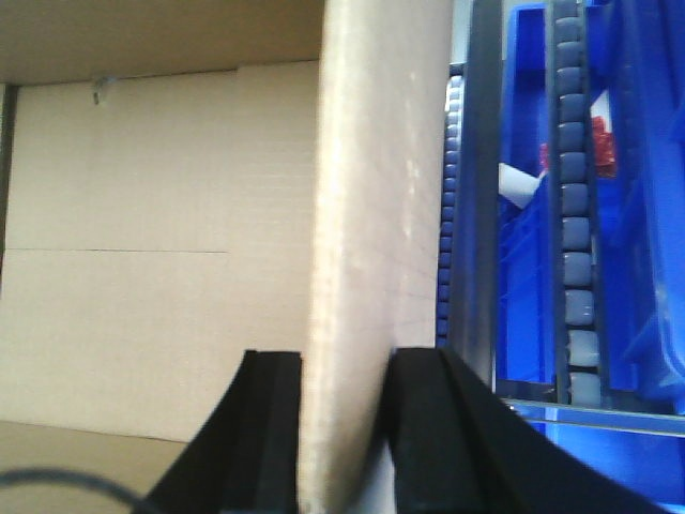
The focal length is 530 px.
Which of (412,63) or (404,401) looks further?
(412,63)

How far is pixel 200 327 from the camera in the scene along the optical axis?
1.178 feet

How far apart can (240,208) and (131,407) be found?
6.11 inches

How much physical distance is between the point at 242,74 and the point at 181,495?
1.105 ft

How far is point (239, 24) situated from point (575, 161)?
1.150ft

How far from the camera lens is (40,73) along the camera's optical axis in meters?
0.399

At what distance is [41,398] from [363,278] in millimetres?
383

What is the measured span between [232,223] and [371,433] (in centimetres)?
27.8

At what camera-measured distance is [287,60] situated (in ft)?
1.177

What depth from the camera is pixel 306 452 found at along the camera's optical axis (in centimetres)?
7.8

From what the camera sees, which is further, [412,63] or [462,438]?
[412,63]

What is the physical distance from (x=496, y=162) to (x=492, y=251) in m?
0.082

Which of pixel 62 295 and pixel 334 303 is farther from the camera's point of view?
pixel 62 295

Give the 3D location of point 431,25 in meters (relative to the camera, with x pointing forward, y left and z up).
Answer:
(0.148, -0.025, 0.059)

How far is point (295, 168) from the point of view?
0.352 metres

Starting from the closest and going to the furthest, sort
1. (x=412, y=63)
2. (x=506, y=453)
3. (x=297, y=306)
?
(x=506, y=453)
(x=412, y=63)
(x=297, y=306)

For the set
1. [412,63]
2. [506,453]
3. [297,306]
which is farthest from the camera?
[297,306]

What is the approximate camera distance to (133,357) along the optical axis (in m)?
0.371

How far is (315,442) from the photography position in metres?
0.078

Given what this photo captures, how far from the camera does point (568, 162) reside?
515mm

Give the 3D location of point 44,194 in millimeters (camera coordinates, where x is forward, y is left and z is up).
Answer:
(408, 225, 35)

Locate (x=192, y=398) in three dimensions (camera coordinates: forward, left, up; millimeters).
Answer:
(353, 98, -104)

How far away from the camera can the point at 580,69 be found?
0.571m
